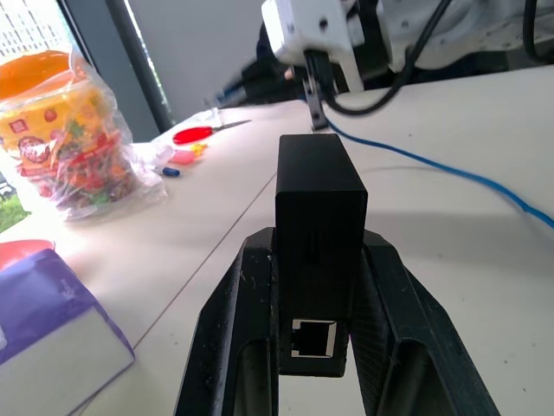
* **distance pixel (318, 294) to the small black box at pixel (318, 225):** 1.8 centimetres
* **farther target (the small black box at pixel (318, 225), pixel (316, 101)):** pixel (316, 101)
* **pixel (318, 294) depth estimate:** 8.2 centimetres
